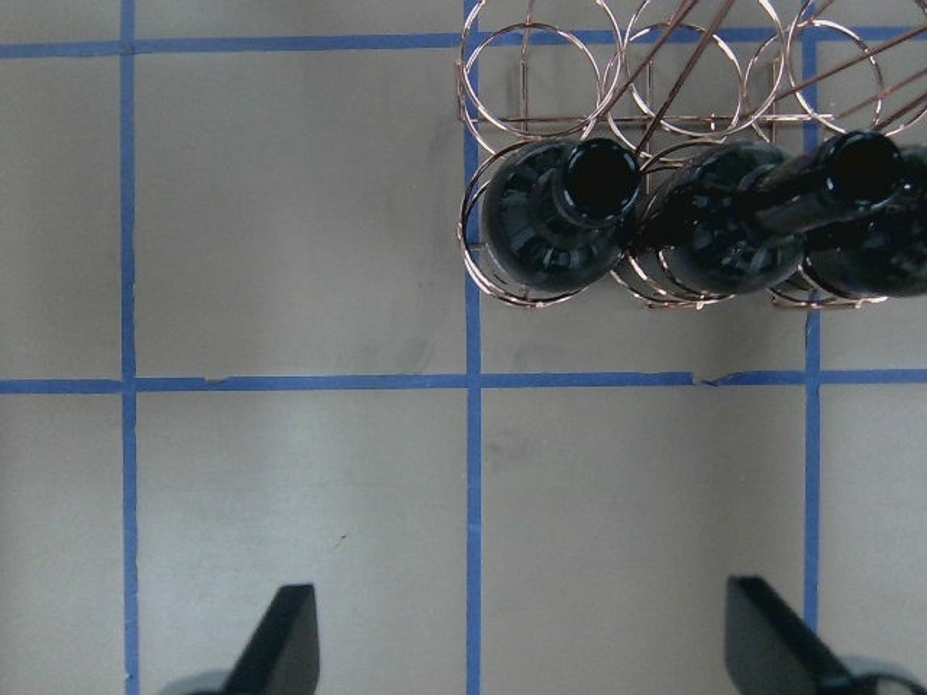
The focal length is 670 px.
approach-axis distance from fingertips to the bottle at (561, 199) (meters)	0.067
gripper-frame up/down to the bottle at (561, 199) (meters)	up by 0.101
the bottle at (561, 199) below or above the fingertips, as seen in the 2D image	above
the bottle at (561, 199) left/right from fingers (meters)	right by 0.018
